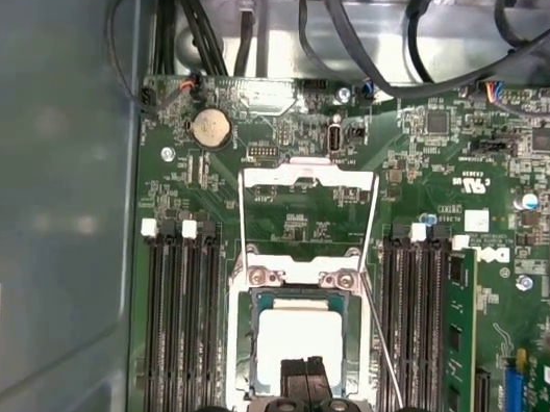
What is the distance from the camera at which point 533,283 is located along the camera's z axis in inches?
8.64

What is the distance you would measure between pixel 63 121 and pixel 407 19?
195mm

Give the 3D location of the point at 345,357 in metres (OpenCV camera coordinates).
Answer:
(0.037, 0.080, 0.216)

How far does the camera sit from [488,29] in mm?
241

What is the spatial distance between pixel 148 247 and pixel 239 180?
0.06m

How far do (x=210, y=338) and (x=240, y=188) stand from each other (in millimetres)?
81

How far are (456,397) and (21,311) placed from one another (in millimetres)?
192

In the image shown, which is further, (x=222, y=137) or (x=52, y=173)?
(x=222, y=137)

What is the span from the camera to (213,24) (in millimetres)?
247

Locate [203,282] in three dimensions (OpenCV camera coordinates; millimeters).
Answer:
(-38, 41, 221)

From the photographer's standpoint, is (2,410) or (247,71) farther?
(247,71)

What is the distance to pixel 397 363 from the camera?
216mm

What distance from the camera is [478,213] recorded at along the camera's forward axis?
22.2 cm

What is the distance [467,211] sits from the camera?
0.22 metres

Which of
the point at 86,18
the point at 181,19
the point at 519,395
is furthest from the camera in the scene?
the point at 181,19

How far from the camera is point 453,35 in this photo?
241 mm

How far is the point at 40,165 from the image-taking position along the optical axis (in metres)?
0.14
